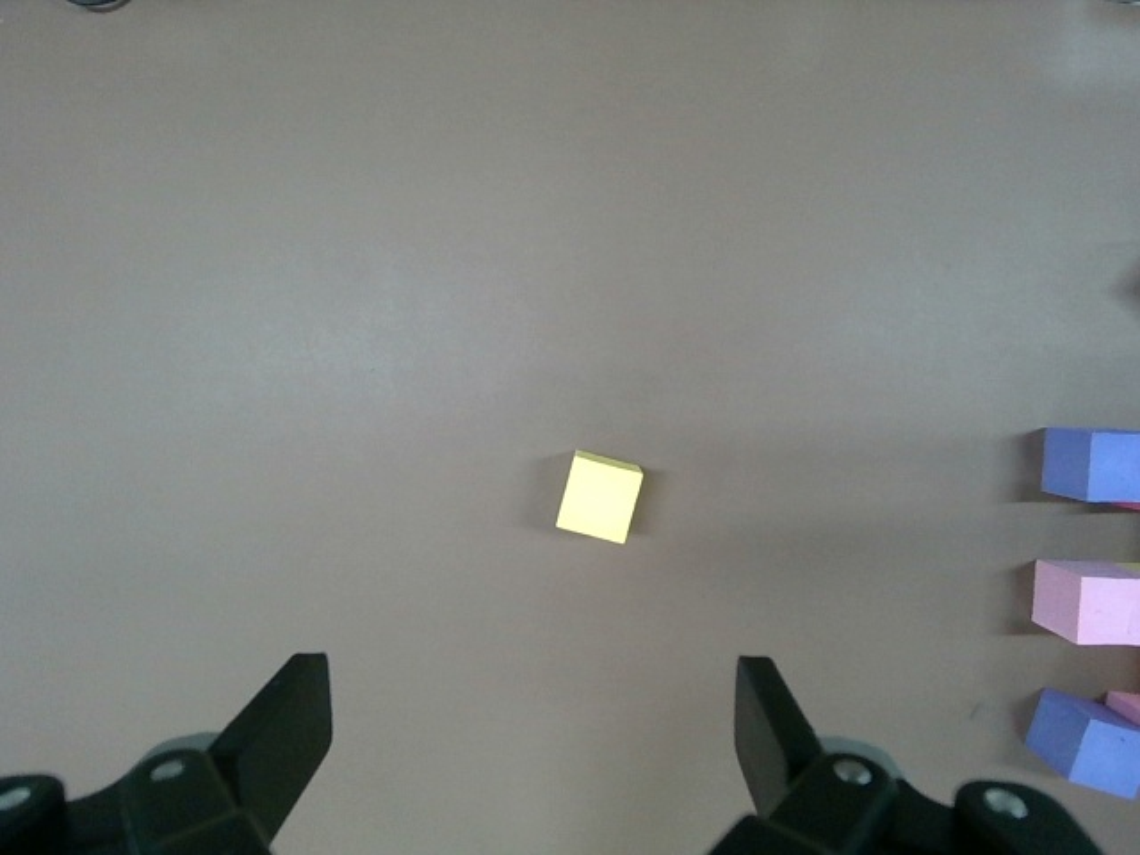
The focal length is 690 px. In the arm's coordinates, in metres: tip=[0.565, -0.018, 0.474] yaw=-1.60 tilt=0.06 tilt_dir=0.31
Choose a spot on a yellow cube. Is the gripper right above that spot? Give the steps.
Yellow cube: at (599, 496)
Spot straight below the gripper: (574, 493)
Gap right in the image ≈ 0.021 m
Gap up in the image ≈ -0.002 m
Image right, in the arm's axes = (cos(yaw), sin(yaw)) = (cos(-1.60), sin(-1.60)) = (-0.029, -1.000)
Image up, in the arm's axes = (-sin(yaw), cos(yaw)) = (1.000, -0.029)
Move = gap right × image right + gap up × image up = 0.021 × (-0.029, -1.000) + (-0.002) × (1.000, -0.029) = (-0.003, -0.021) m
New position = tip + move = (0.565, -0.018) + (-0.003, -0.021) = (0.562, -0.039) m
Distance to move = √((-0.003)² + (-0.021)²) = 0.021 m
Lined up (within 0.02 m)? 0.021 ≥ 0.02, so no
